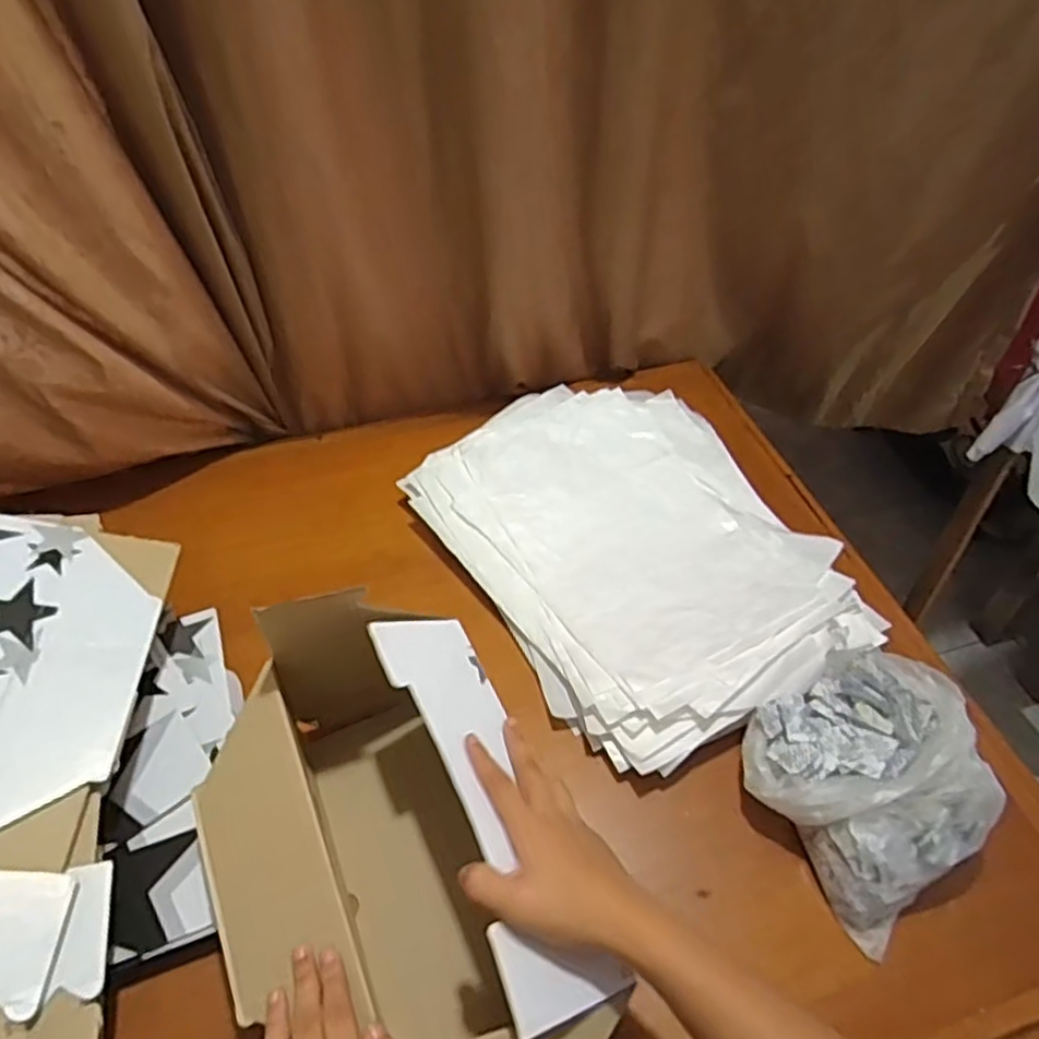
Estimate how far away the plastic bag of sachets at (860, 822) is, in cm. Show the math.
Endpoints: (827, 658), (968, 859)
True span: about 19.3 cm
Span in pixels = sqrt((968 - 827)^2 + (859 - 658)^2) = 246 px
Focal length: about 740 px
Distance from the camera = focal length * true span / span in pixels = 740 * 19.3 / 246 = 58.1 cm
